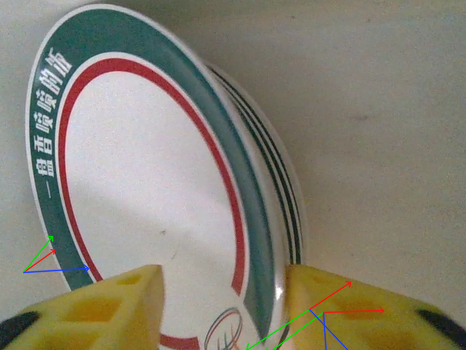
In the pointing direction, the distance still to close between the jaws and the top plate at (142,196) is 2.4 in.
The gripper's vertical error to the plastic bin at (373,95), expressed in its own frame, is 1.9 in up.
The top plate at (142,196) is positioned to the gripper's left.
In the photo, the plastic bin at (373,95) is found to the right of the gripper.
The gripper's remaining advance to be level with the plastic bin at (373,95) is 1.4 in.
